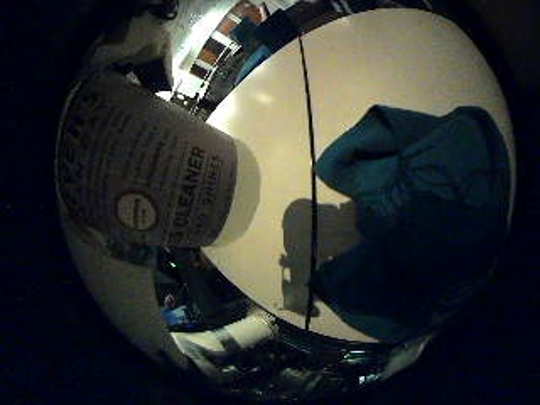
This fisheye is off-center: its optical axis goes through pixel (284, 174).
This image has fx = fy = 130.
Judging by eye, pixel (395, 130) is 0.112 metres from the camera.
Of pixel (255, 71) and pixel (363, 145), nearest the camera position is pixel (363, 145).
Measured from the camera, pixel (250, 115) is 0.418 metres away.
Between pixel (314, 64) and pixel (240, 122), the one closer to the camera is pixel (314, 64).
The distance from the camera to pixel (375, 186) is 0.121 metres.
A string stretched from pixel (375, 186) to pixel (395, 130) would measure 0.070 metres.
